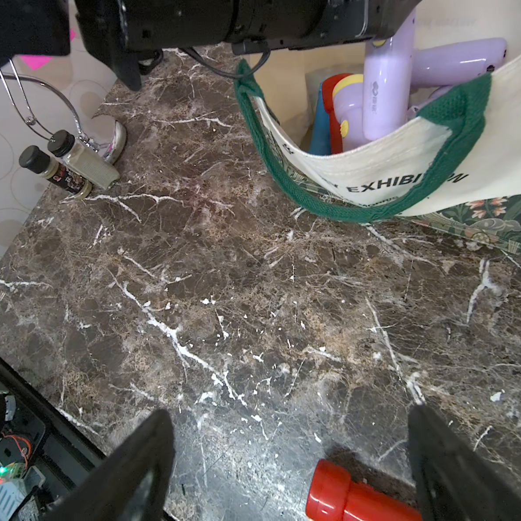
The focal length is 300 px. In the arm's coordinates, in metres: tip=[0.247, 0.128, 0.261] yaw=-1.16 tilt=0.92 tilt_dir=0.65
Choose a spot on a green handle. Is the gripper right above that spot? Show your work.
Green handle: at (456, 111)
Spot straight below the gripper: (361, 406)
Offset right in the picture ~ 0.080 m
Offset up in the picture ~ 0.133 m
Picture right, in the arm's axes = (cos(yaw), sin(yaw)) = (cos(-1.16), sin(-1.16)) = (0.399, -0.917)
Picture up, in the arm's axes = (-sin(yaw), cos(yaw)) = (0.917, 0.399)
Move = offset right * picture right + offset up * picture up = 0.080 * (0.399, -0.917) + 0.133 * (0.917, 0.399) = (0.154, -0.020) m
Goal = tip + move = (0.247, 0.128) + (0.154, -0.020) = (0.401, 0.108) m
Distance to move = sqrt(0.154**2 + (-0.020)**2) = 0.155 m
Lined up (within 0.02 m)? 0.155 >= 0.02, so no
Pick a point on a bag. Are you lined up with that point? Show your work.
Bag: at (474, 170)
Spot straight below the gripper: (361, 406)
Offset right in the picture ~ 0.109 m
Offset up in the picture ~ 0.153 m
Picture right, in the arm's axes = (cos(yaw), sin(yaw)) = (cos(-1.16), sin(-1.16)) = (0.399, -0.917)
Picture up, in the arm's axes = (-sin(yaw), cos(yaw)) = (0.917, 0.399)
Move = offset right * picture right + offset up * picture up = 0.109 * (0.399, -0.917) + 0.153 * (0.917, 0.399) = (0.184, -0.039) m
Goal = tip + move = (0.247, 0.128) + (0.184, -0.039) = (0.431, 0.089) m
Distance to move = sqrt(0.184**2 + (-0.039)**2) = 0.188 m
Lined up (within 0.02 m)? 0.188 >= 0.02, so no
